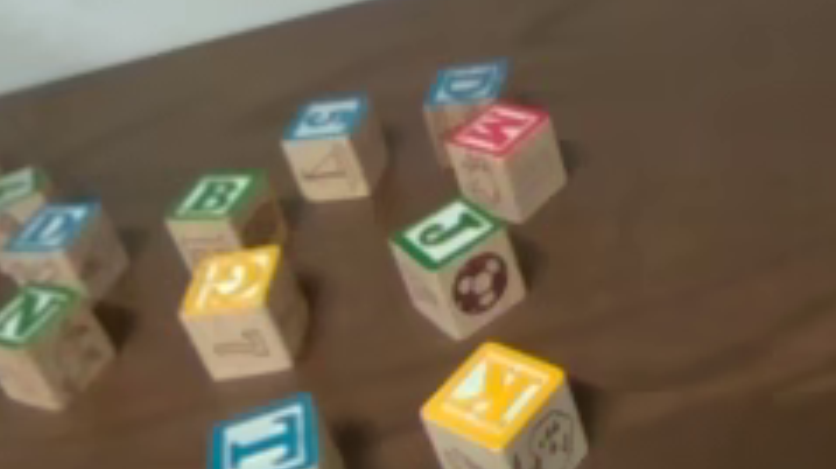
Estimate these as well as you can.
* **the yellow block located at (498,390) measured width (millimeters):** 28
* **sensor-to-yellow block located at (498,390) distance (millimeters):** 301
